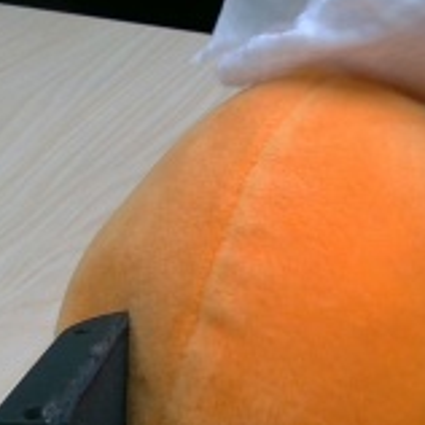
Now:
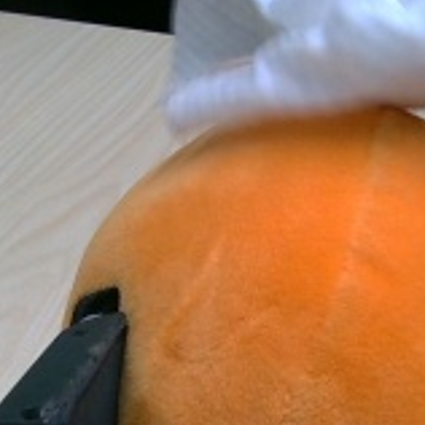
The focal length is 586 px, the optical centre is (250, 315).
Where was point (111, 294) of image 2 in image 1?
on the gripper
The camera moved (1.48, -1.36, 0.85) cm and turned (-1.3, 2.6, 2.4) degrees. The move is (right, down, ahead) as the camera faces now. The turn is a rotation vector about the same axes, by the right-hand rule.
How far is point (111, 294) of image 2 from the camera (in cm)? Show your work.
Same point in image 1: it moves with the camera, so can't triangulate
Depth by eye: about 9.3 cm
